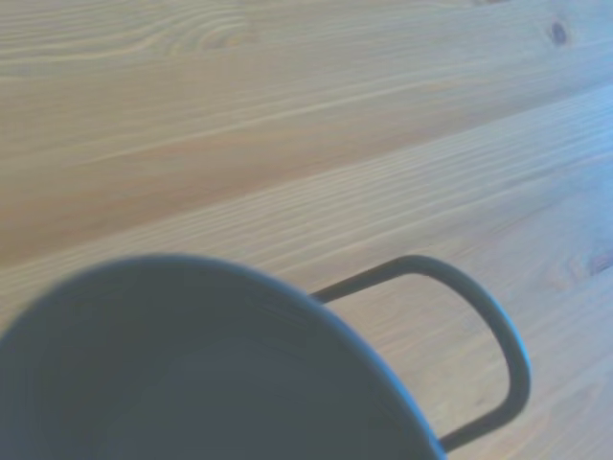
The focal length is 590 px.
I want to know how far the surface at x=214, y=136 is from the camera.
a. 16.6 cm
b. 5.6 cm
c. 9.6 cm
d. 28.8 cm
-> d
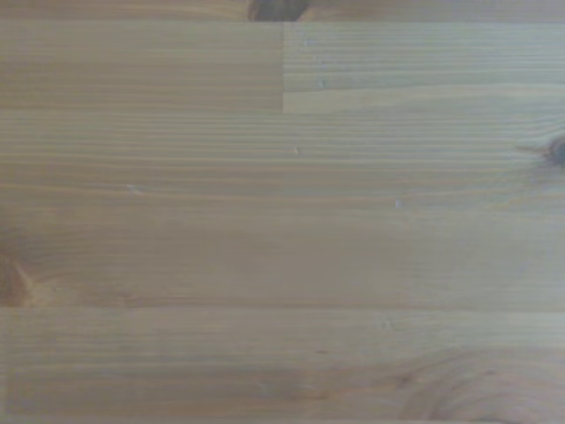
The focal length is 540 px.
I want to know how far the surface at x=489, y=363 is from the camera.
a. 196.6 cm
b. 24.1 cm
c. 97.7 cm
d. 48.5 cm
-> b
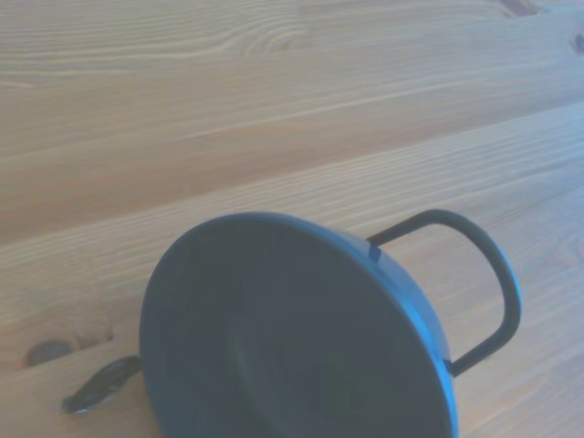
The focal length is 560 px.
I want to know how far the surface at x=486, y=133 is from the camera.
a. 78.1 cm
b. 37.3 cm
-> b
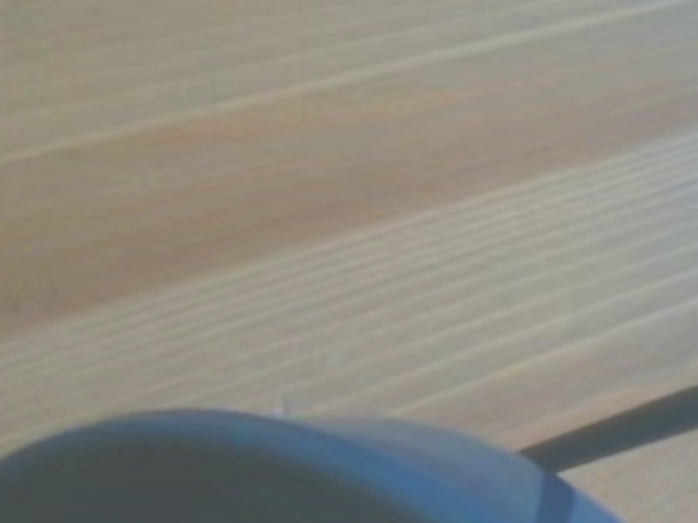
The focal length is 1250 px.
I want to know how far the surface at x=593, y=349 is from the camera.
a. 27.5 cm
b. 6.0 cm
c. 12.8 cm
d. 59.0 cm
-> a
